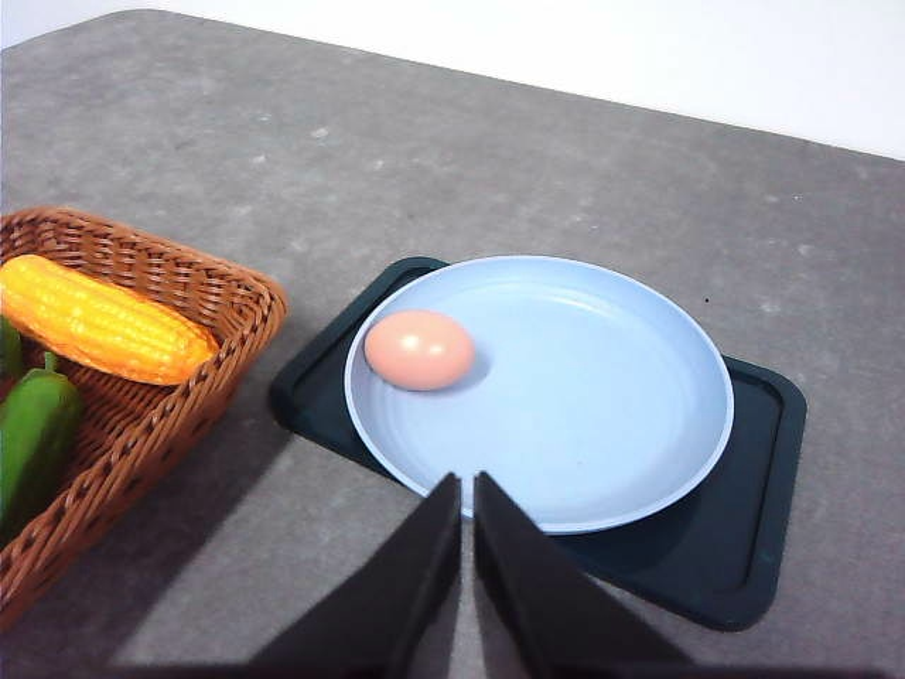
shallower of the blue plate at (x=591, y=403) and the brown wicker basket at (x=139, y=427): the brown wicker basket
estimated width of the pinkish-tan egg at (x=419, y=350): 6cm
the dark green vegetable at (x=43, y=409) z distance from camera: 29cm
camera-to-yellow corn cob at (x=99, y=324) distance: 32cm
